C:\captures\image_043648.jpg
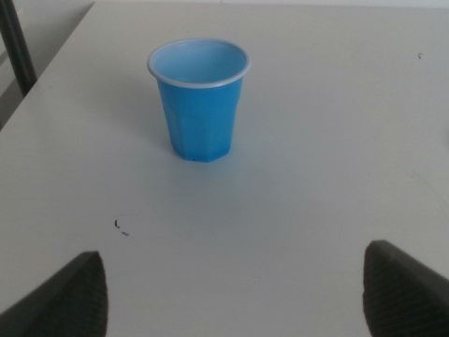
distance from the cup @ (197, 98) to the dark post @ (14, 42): 0.225 m
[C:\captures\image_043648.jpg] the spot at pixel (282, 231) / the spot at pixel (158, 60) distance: 0.155 m
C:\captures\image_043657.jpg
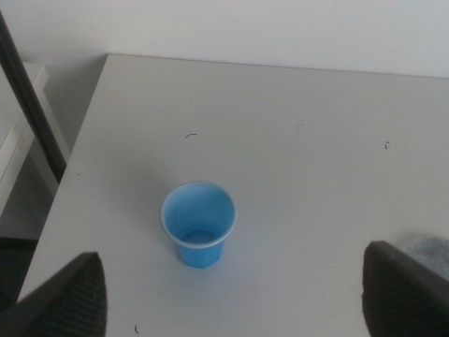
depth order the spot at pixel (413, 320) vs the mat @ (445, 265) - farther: the mat @ (445, 265)
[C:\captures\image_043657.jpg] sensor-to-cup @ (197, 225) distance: 0.467 m
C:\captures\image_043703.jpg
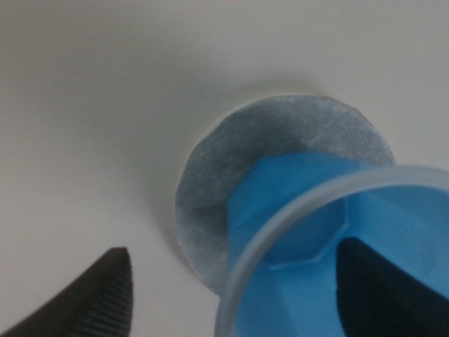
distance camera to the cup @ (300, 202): 0.159 m
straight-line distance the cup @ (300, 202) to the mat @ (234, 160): 0.030 m
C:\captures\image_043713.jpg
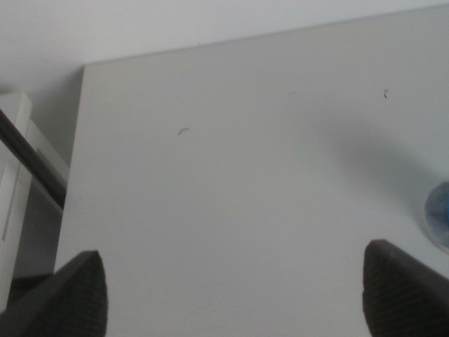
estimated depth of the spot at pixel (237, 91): 0.571 m
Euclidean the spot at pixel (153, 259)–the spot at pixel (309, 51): 0.353 m
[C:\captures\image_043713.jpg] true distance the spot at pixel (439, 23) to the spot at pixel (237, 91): 0.296 m
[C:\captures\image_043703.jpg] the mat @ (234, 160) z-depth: 0.155 m
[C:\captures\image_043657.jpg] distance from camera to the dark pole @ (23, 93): 0.424 m
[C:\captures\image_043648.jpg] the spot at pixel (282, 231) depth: 0.291 m
